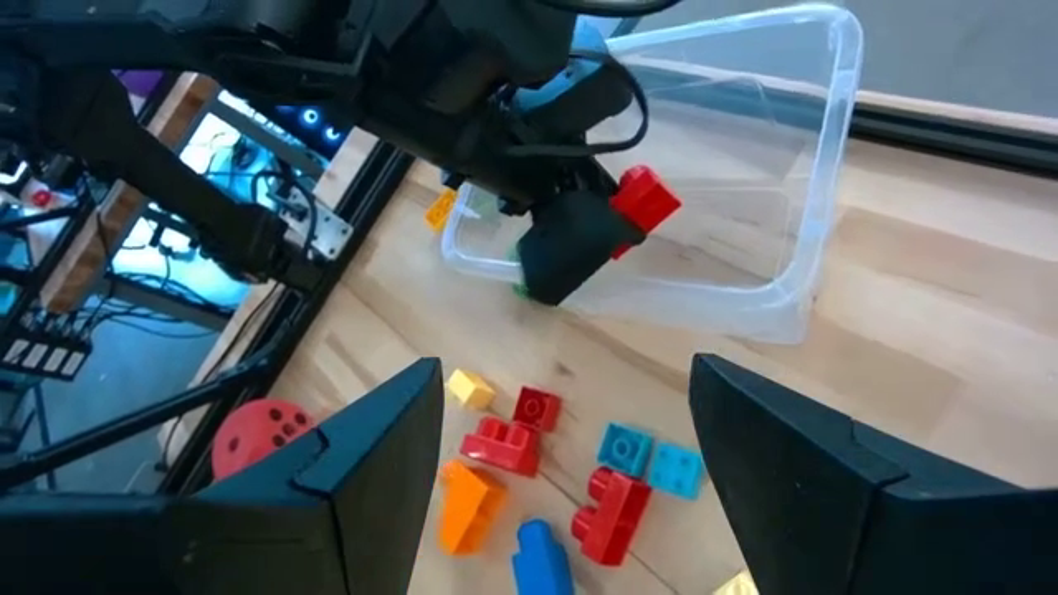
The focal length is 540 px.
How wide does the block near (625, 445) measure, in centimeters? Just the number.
3.7
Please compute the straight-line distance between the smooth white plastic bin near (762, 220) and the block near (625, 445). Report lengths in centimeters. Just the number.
21.0
